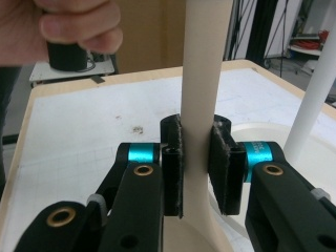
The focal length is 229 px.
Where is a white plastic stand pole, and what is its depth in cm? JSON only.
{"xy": [327, 74], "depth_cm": 20.6}
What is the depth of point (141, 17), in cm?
154.4
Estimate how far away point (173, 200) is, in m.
0.084
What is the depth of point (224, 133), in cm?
9.3
